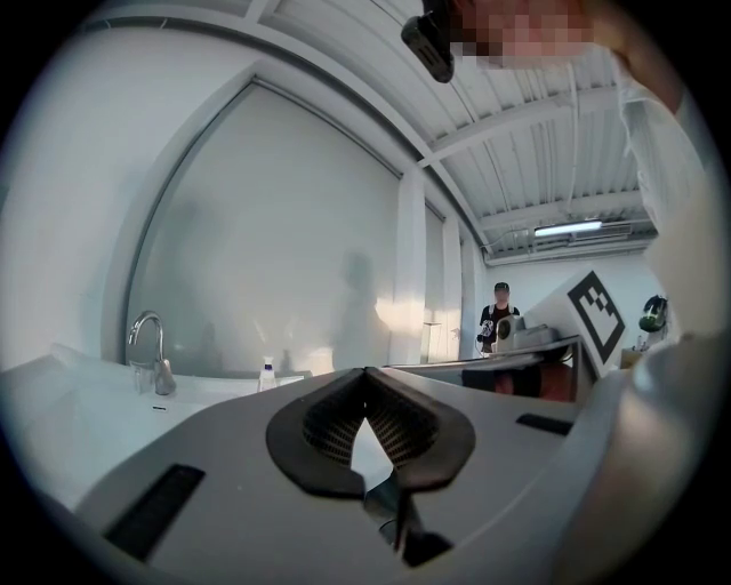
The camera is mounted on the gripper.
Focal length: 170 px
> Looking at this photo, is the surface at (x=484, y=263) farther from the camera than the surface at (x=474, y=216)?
yep
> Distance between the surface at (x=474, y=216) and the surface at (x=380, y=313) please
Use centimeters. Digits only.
209.9
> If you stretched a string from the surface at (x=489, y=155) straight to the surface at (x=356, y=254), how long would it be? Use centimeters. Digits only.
179.3
